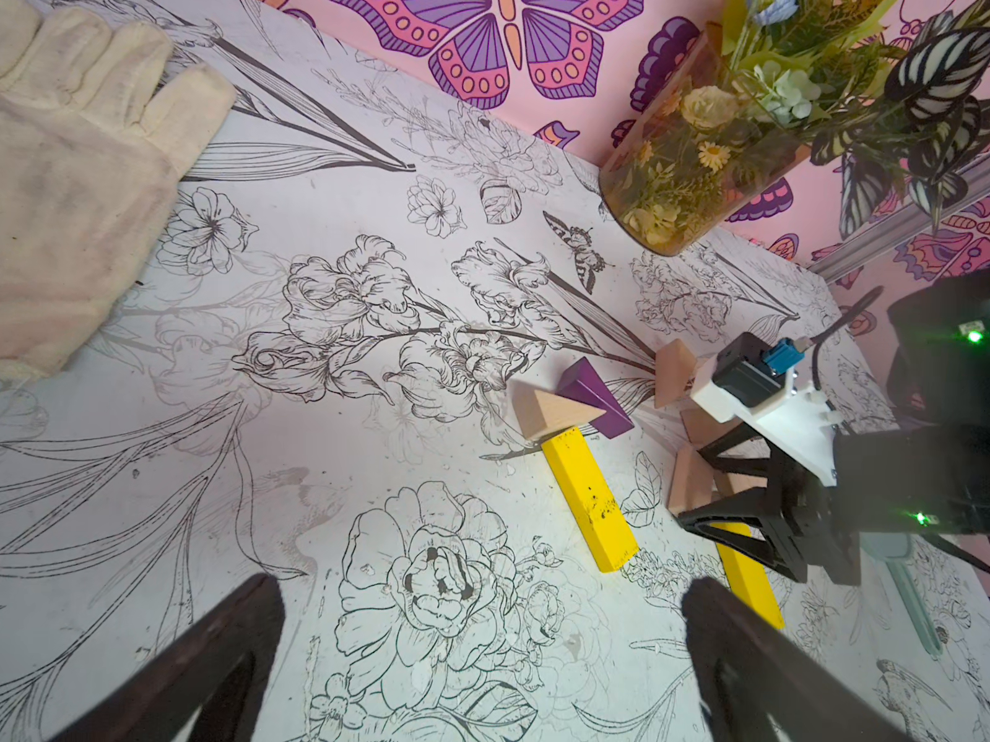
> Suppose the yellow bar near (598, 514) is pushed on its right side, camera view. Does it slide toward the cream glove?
Yes.
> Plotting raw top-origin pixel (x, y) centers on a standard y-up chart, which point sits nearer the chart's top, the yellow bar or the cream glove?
The yellow bar.
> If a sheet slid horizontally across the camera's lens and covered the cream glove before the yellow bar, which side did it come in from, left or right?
Left.
